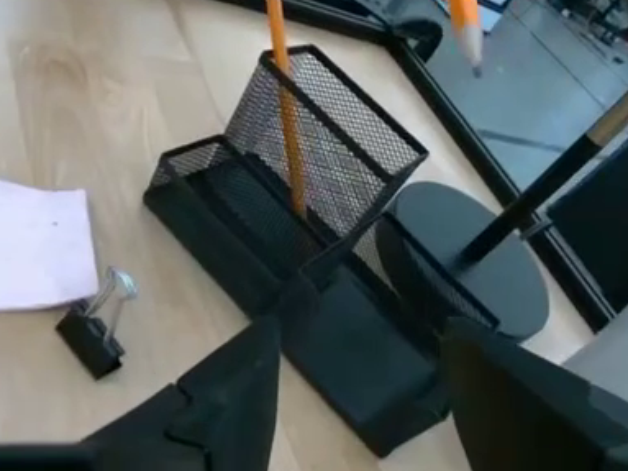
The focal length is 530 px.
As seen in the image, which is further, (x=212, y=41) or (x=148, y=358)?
(x=212, y=41)

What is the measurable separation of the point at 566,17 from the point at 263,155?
17.760 feet

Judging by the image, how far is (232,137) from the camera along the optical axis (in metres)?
0.330

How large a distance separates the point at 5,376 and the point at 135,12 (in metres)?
0.335

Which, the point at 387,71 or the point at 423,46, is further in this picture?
the point at 423,46

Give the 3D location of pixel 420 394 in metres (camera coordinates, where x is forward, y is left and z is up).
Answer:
(0.325, -0.066, -0.098)

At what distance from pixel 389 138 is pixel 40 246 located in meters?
0.204

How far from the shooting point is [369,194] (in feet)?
0.963

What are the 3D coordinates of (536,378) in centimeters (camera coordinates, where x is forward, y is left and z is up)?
(7.5, -3.2, -2.0)

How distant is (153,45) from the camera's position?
1.411 feet

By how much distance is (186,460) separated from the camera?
52 millimetres

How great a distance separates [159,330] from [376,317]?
0.148 meters

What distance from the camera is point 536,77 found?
12.922ft

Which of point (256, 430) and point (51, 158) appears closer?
point (256, 430)

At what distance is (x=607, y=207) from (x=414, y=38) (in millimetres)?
1974

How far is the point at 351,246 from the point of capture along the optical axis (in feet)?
1.149

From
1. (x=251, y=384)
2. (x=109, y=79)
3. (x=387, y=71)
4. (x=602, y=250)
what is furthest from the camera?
(x=602, y=250)

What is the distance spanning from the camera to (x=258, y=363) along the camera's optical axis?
3.17 inches

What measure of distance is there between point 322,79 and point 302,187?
0.071m

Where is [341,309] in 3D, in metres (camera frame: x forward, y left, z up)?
(0.344, -0.018, -0.048)

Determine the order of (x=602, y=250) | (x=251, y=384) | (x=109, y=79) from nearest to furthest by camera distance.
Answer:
(x=251, y=384) < (x=109, y=79) < (x=602, y=250)

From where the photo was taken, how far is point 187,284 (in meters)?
0.297

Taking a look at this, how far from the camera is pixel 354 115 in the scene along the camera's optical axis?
0.331 m
